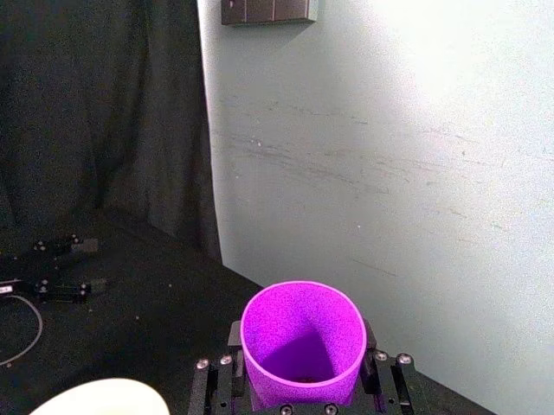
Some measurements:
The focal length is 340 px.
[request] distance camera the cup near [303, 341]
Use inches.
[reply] 6.5 inches
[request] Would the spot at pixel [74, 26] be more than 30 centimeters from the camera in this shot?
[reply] Yes
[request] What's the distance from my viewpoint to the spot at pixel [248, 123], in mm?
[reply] 933 millimeters
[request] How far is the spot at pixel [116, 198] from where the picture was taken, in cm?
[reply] 94.4 centimeters
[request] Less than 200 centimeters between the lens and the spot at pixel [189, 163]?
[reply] Yes
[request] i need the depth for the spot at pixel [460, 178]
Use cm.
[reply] 62.9 centimeters
